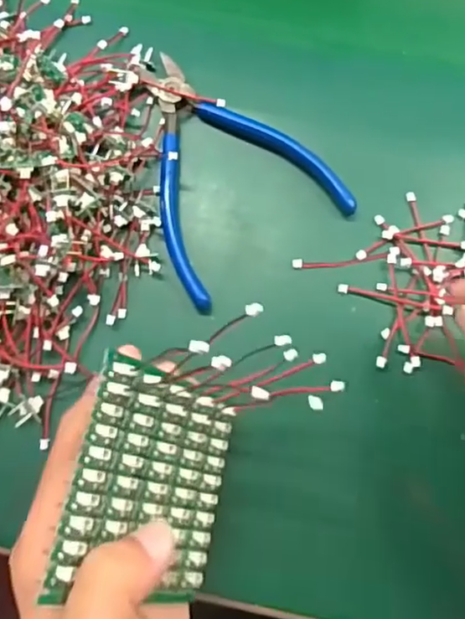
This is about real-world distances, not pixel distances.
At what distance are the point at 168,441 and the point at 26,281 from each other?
11.0 centimetres

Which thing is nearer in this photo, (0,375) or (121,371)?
(121,371)

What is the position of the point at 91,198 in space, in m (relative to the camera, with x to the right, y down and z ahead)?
(-0.073, -0.060, 0.319)

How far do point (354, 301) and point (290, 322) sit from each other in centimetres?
3.6

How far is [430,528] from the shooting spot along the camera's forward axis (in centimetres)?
33.6

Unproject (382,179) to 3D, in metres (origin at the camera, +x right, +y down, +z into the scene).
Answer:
(0.089, -0.079, 0.357)

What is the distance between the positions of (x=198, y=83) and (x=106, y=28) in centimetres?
6.6

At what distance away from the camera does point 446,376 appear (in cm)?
32.0

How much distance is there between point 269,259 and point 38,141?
136 millimetres

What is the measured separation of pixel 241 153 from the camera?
0.35 meters

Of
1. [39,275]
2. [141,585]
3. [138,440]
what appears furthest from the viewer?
[39,275]

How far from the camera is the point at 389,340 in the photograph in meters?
0.33

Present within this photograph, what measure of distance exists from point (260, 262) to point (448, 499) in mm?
152

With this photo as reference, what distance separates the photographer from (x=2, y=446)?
324 millimetres

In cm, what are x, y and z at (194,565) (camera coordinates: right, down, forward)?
(-1.5, 10.3, 28.4)

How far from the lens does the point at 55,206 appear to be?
1.002 feet

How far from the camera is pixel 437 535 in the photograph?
1.099 ft

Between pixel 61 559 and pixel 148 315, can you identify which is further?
pixel 148 315

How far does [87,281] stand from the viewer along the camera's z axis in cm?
32.7

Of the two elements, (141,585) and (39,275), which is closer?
(141,585)

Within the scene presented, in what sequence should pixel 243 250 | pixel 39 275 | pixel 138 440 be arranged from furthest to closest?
pixel 243 250 → pixel 39 275 → pixel 138 440

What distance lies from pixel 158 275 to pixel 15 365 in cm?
8.3

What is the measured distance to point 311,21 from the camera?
37.4 cm
